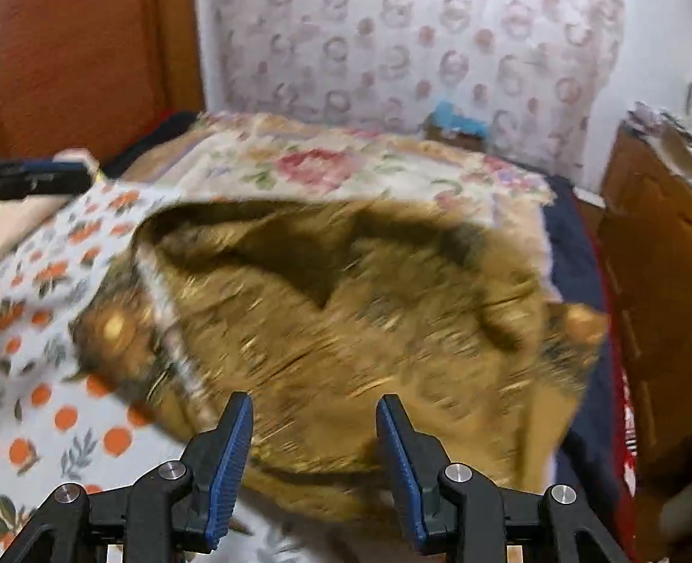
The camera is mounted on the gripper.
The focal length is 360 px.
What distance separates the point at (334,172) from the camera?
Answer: ~108.2 cm
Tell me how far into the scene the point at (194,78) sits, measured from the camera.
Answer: ~191.7 cm
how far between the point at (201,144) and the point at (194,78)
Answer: ~121.9 cm
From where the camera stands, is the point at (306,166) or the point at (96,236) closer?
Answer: the point at (96,236)
